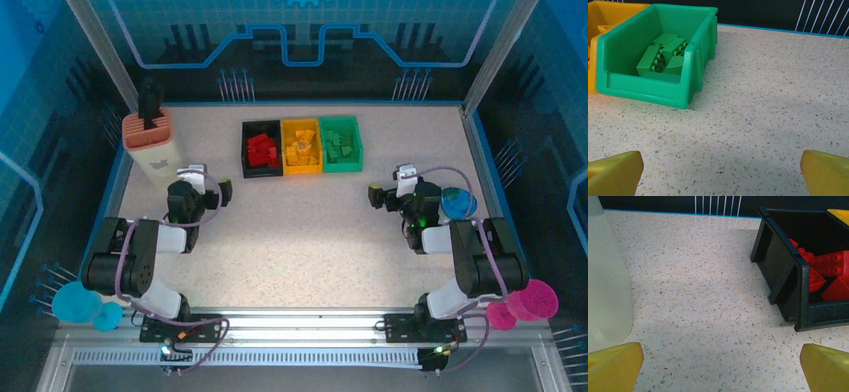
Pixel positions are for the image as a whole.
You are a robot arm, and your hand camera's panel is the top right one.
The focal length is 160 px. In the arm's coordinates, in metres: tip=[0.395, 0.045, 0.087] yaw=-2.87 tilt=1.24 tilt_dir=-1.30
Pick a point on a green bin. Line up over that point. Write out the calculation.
Green bin: at (649, 87)
Spot straight below the gripper: (721, 195)
Offset right in the picture ~ -0.086 m
Offset up in the picture ~ 0.103 m
Picture right, in the arm's axes = (cos(yaw), sin(yaw)) = (cos(-2.87), sin(-2.87)) = (-0.963, -0.268)
Picture up, in the arm's axes = (-sin(yaw), cos(yaw)) = (0.268, -0.963)
Move = offset right * picture right + offset up * picture up = -0.086 * (-0.963, -0.268) + 0.103 * (0.268, -0.963) = (0.110, -0.076) m
Goal = tip + move = (0.395, 0.045) + (0.110, -0.076) = (0.505, -0.031) m
Distance to move = sqrt(0.110**2 + (-0.076)**2) = 0.134 m
Lined up already (within 0.02 m)? 0.134 >= 0.02, so no
